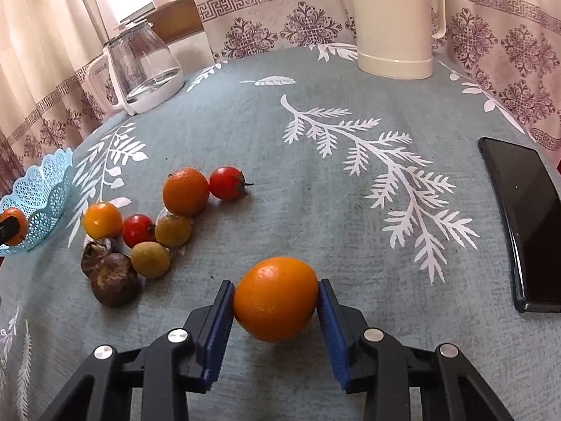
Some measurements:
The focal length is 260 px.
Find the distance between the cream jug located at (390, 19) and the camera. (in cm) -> Approximately 24.0 cm
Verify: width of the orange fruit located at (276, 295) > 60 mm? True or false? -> False
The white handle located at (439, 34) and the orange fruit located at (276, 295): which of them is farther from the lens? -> The white handle
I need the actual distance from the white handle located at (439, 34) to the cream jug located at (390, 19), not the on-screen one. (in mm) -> Approximately 114 mm
